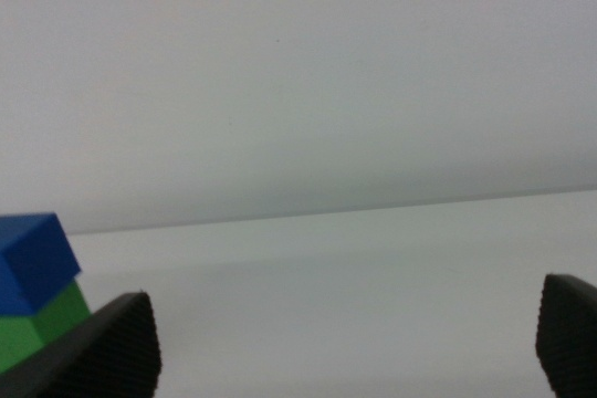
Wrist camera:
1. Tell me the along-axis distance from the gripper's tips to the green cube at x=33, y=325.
17.6 cm more.
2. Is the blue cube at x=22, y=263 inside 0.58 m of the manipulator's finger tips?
Yes.
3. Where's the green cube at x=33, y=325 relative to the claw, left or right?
The green cube at x=33, y=325? left.
